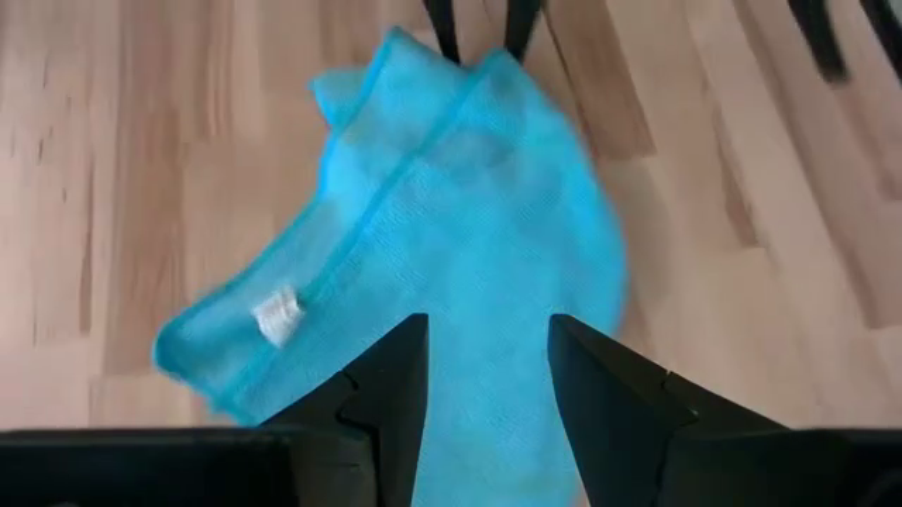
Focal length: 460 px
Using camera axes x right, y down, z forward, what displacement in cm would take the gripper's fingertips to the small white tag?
(-9.2, 0.6, 10.0)
